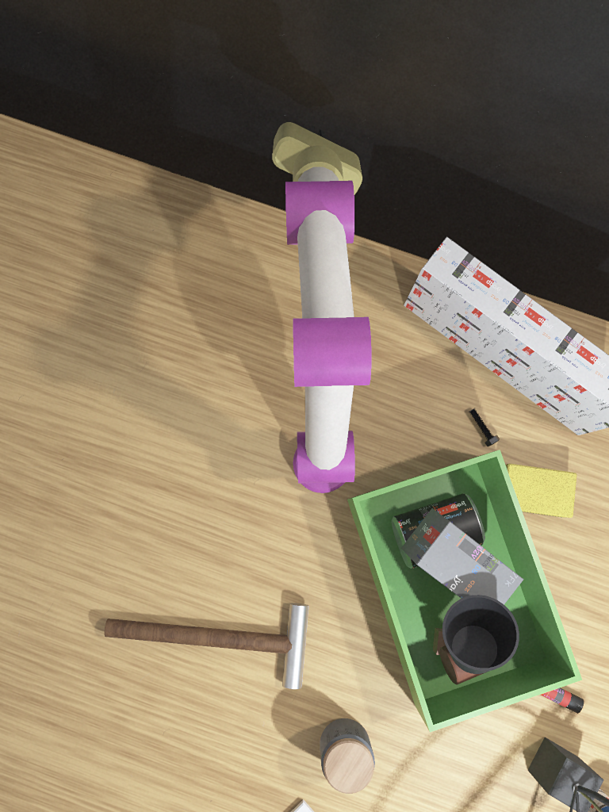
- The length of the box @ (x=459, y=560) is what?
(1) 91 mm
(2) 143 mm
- (2)
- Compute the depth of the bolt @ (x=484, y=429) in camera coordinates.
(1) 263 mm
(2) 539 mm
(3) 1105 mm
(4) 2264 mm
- (3)
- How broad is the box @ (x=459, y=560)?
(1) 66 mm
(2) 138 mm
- (1)
